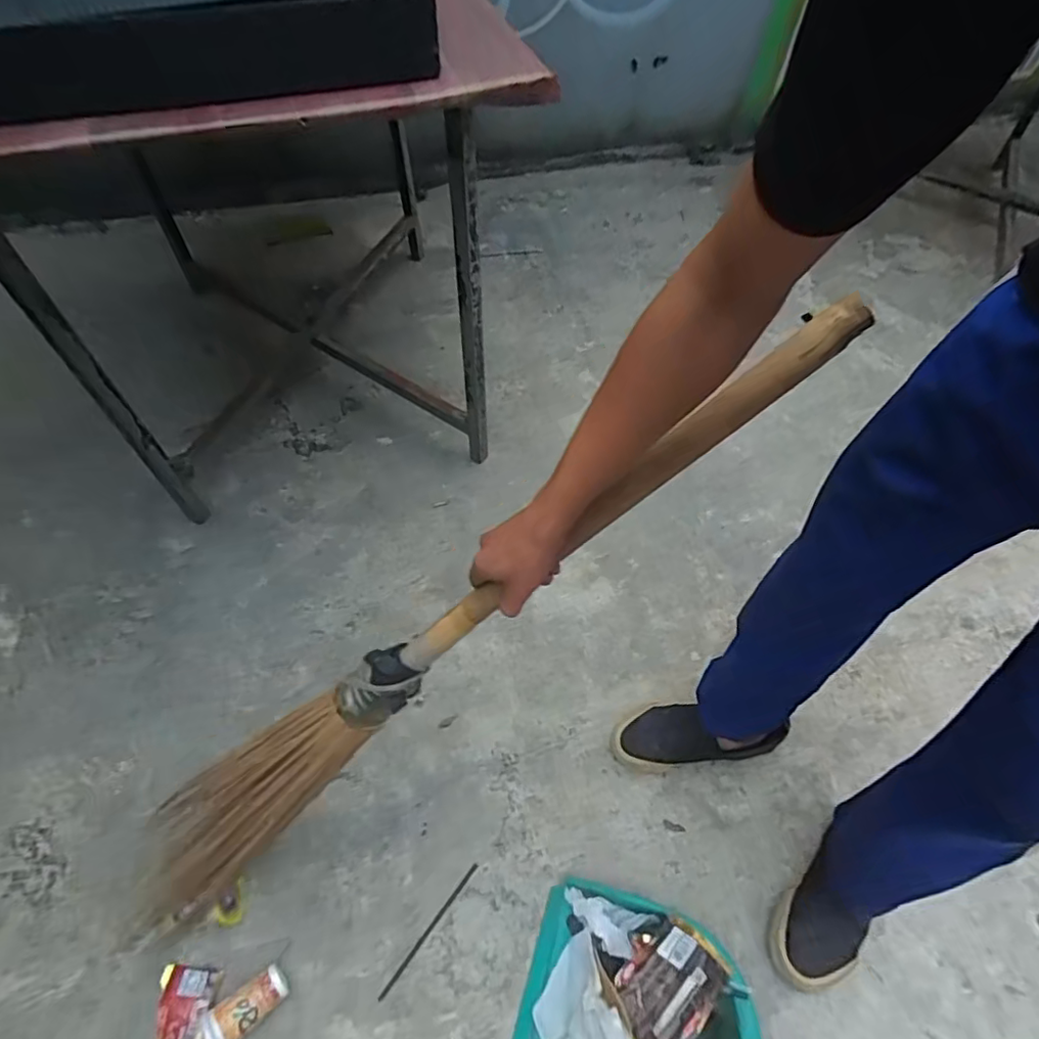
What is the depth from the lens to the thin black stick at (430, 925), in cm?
82.7
